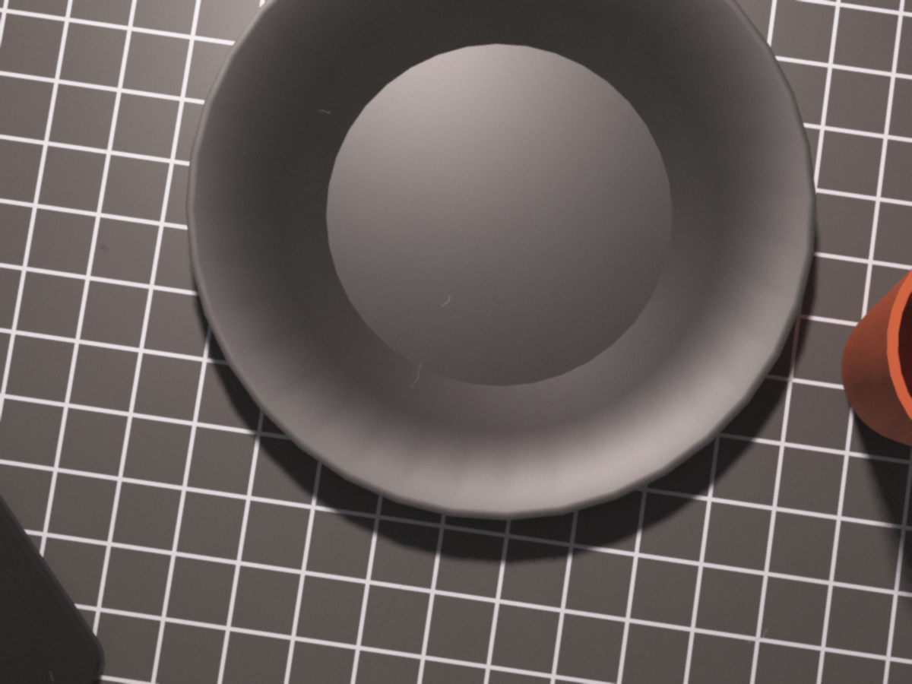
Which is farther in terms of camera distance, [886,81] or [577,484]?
[886,81]

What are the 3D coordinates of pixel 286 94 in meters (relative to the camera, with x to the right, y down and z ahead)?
(-0.055, -0.081, 0.503)

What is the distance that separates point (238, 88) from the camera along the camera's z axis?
0.496 m

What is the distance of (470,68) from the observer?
0.514 m

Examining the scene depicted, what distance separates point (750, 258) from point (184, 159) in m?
0.191

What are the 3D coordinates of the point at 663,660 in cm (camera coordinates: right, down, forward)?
(6.8, 10.4, 50.1)

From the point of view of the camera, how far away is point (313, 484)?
19.91 inches

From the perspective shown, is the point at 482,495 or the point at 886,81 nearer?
the point at 482,495

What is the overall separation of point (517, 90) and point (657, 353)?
100mm

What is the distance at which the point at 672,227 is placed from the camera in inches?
20.05

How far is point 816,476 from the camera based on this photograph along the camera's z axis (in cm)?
50.6

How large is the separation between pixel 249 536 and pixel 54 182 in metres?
0.136

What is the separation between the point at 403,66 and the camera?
0.513 m

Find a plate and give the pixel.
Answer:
[501,239]

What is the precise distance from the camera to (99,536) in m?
0.504

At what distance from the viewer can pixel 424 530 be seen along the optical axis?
0.504m

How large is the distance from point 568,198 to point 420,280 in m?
0.056
